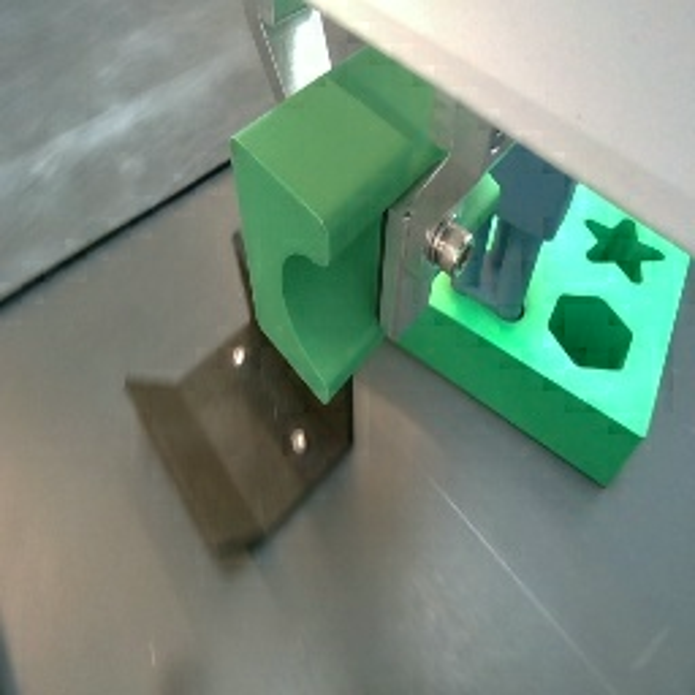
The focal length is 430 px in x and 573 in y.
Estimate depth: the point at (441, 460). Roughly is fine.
0.29 metres
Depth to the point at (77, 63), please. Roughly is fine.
0.40 metres
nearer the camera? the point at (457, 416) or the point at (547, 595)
the point at (547, 595)
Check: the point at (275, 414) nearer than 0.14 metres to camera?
no
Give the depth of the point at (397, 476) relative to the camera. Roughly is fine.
0.29 metres
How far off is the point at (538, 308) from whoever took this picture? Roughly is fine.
0.29 metres
